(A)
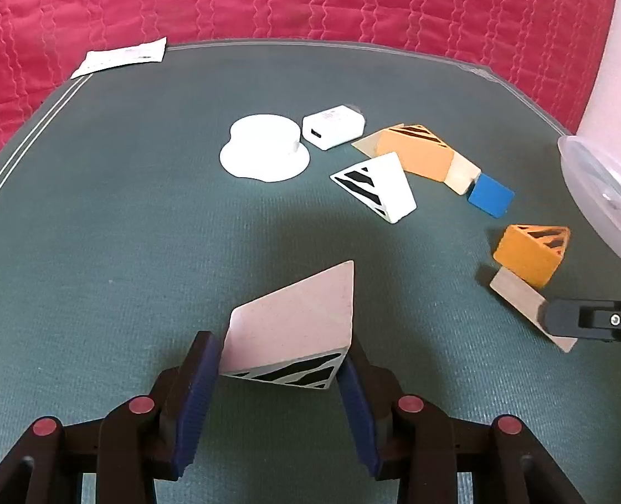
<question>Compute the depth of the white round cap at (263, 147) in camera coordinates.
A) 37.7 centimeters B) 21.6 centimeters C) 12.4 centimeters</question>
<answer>B) 21.6 centimeters</answer>
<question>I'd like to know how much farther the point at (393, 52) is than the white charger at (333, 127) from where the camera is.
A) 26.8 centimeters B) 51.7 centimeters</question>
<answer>A) 26.8 centimeters</answer>
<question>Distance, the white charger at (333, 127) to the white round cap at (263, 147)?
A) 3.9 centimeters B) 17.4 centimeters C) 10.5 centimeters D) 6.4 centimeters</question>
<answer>D) 6.4 centimeters</answer>
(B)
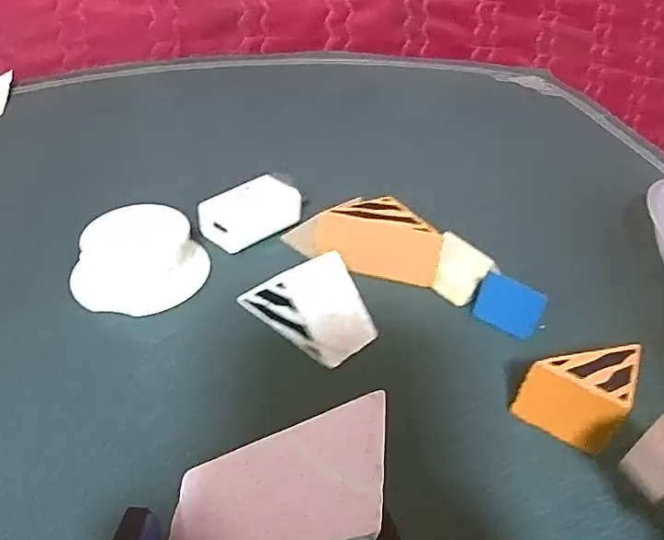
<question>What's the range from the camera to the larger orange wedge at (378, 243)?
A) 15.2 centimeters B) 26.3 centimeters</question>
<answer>B) 26.3 centimeters</answer>
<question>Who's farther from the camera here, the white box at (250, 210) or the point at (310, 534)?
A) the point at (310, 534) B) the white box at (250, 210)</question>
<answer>B) the white box at (250, 210)</answer>
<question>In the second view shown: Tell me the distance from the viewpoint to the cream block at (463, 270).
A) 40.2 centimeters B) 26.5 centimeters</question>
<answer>B) 26.5 centimeters</answer>
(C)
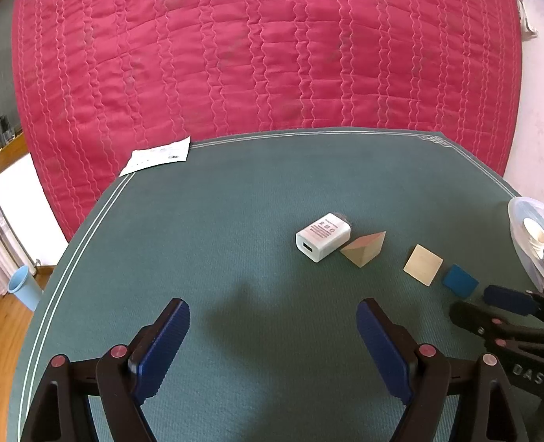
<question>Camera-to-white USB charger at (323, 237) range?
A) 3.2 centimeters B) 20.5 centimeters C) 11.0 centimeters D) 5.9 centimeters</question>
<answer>B) 20.5 centimeters</answer>
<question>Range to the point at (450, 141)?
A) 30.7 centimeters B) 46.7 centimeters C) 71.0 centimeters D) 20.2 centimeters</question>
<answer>B) 46.7 centimeters</answer>
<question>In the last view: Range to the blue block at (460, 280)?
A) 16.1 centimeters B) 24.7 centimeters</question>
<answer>A) 16.1 centimeters</answer>
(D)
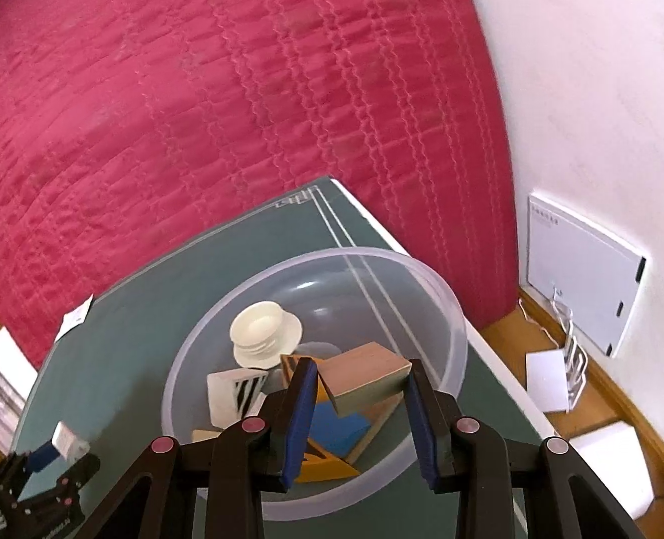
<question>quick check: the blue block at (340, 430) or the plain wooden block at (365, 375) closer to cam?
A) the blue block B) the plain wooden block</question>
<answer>B) the plain wooden block</answer>
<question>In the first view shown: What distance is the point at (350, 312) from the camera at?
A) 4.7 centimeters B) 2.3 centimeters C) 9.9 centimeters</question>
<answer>C) 9.9 centimeters</answer>
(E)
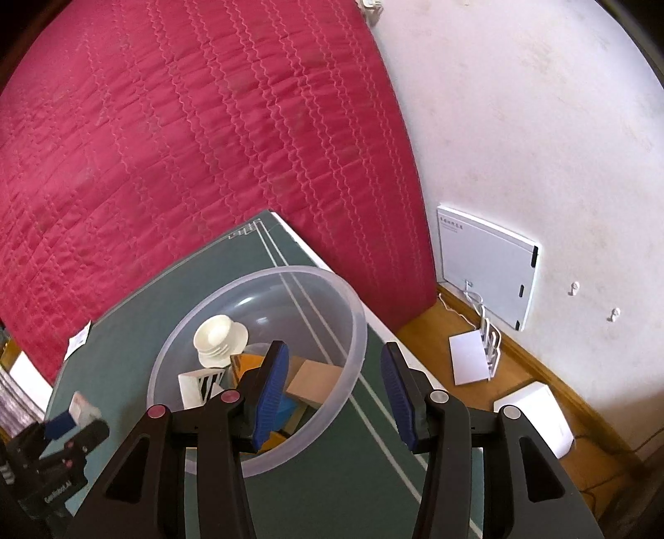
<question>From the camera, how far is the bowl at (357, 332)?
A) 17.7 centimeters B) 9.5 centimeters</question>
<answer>A) 17.7 centimeters</answer>
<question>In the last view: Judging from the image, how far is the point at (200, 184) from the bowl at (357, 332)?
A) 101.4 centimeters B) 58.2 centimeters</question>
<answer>B) 58.2 centimeters</answer>
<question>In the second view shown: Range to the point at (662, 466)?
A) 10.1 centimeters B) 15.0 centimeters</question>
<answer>B) 15.0 centimeters</answer>
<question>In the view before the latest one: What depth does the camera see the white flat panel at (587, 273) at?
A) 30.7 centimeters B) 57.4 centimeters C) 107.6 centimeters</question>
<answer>B) 57.4 centimeters</answer>
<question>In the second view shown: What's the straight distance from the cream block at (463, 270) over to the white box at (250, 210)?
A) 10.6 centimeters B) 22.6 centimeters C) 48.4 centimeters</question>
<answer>A) 10.6 centimeters</answer>
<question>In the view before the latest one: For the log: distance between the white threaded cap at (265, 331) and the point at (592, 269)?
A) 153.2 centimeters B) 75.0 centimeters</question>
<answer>B) 75.0 centimeters</answer>
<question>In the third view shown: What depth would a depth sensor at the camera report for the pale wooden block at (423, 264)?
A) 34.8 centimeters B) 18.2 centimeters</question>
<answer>B) 18.2 centimeters</answer>
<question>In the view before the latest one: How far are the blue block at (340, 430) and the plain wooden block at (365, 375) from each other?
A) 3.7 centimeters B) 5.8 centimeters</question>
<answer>B) 5.8 centimeters</answer>
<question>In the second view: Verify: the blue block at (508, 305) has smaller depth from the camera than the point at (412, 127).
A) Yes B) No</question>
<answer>A) Yes</answer>
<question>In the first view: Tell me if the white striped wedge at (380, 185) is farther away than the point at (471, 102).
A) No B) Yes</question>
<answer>A) No</answer>
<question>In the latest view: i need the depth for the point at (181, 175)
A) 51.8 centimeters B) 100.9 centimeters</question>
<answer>A) 51.8 centimeters</answer>
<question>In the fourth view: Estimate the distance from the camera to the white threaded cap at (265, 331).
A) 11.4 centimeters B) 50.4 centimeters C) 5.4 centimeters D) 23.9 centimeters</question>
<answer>D) 23.9 centimeters</answer>
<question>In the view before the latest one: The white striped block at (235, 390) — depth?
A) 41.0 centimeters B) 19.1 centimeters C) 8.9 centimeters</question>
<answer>B) 19.1 centimeters</answer>
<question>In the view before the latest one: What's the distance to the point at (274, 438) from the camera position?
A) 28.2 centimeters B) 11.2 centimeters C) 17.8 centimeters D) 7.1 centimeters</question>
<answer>D) 7.1 centimeters</answer>
